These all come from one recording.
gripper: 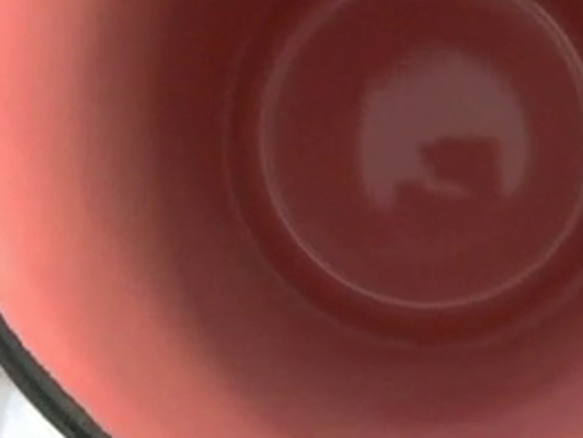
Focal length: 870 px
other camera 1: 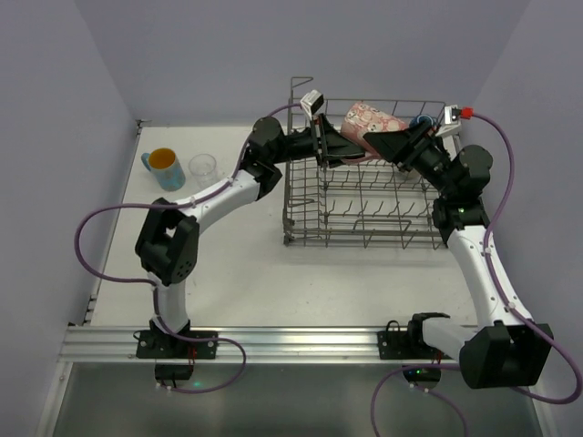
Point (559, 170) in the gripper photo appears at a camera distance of 0.130 m.
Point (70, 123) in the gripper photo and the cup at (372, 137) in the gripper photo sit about 0.049 m from each other.
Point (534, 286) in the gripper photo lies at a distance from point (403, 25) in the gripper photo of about 0.045 m.
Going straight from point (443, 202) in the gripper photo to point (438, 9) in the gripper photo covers 0.029 m.
